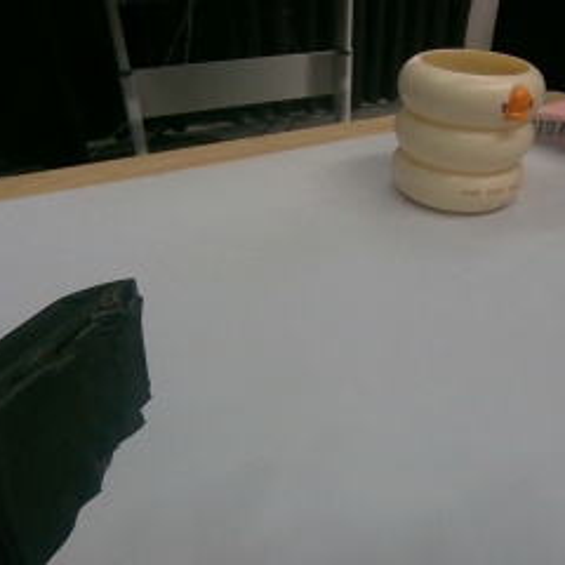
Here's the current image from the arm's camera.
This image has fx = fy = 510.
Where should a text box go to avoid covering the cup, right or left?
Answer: left
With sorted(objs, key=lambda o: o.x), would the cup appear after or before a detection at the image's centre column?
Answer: after
